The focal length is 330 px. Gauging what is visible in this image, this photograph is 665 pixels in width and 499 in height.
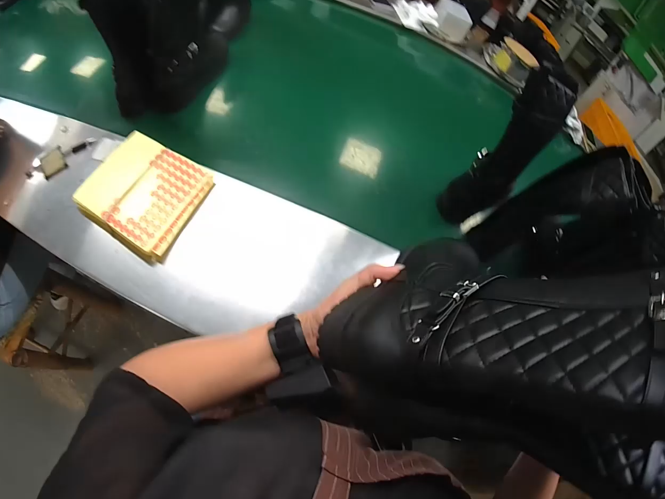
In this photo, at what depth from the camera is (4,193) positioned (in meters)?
0.38

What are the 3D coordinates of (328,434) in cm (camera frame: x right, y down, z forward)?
(0.2, 15.4, 24.3)

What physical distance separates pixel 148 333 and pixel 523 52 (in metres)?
1.72

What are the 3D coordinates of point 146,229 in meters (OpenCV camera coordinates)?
(-0.255, -0.029, 0.399)

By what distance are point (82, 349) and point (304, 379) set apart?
1115 millimetres

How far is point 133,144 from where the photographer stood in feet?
1.45

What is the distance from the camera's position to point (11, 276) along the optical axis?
429mm

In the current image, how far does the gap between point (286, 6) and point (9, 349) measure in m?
1.67

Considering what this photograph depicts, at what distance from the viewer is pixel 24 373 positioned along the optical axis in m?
0.80

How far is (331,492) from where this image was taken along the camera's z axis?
18.1 centimetres

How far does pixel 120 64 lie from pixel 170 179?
0.832 ft

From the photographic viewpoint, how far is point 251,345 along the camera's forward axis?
0.32 m

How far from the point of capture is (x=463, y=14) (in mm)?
862

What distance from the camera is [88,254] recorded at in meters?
0.38

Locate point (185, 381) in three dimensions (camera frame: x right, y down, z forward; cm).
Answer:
(-14.3, 13.4, 28.3)

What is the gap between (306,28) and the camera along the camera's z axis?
1360 mm
